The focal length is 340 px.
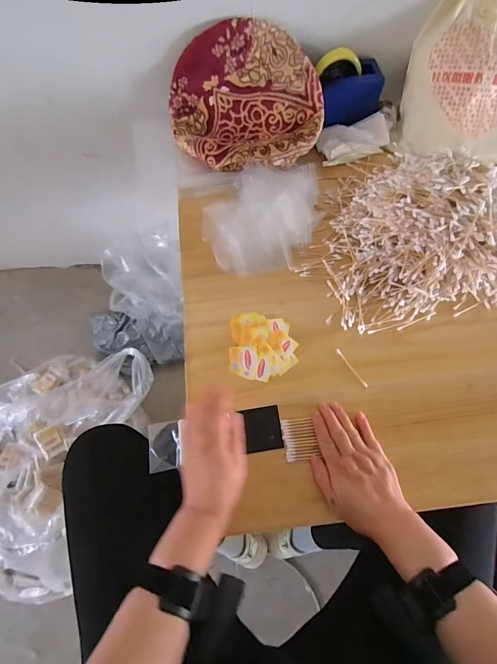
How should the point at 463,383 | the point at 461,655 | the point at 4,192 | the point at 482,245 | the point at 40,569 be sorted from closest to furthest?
1. the point at 461,655
2. the point at 482,245
3. the point at 463,383
4. the point at 40,569
5. the point at 4,192

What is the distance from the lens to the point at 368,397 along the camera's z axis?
1.671 ft

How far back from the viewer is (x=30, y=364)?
103.5cm

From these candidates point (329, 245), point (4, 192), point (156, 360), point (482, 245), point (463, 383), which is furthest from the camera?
point (4, 192)

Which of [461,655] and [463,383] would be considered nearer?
[461,655]

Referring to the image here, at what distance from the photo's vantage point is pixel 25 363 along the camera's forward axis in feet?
3.393

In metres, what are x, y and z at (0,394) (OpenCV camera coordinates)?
(-0.674, 0.170, 0.914)

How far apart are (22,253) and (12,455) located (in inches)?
27.59

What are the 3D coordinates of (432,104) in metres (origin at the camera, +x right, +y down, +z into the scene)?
(0.337, -0.417, 0.616)

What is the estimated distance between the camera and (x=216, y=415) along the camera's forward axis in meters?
0.419

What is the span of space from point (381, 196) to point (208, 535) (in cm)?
50.2

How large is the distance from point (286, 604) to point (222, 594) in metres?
0.586

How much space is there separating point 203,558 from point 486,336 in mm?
529

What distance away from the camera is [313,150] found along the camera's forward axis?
665 millimetres

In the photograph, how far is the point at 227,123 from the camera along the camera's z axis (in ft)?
2.116

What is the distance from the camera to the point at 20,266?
117.9 cm

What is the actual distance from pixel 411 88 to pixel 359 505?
2.412 ft

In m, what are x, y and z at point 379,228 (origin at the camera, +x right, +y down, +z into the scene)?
(0.200, -0.158, 0.512)

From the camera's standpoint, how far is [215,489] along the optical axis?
1.240 ft

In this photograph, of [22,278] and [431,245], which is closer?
[431,245]

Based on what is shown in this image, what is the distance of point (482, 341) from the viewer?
54.5cm

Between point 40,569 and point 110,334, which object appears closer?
point 40,569

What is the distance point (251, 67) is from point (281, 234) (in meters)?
0.306
